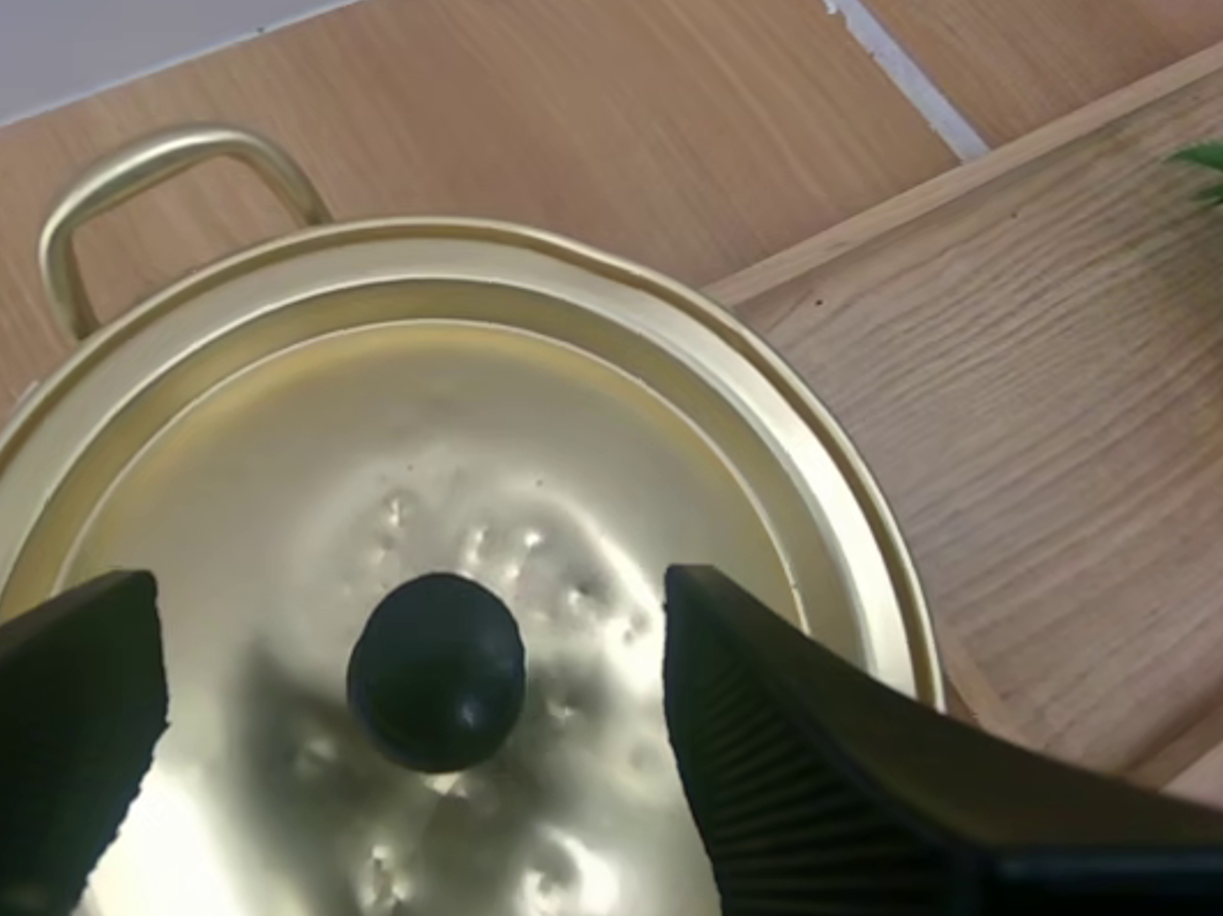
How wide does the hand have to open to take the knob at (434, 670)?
2.5 centimetres.
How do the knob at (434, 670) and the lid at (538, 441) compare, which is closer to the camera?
The knob.
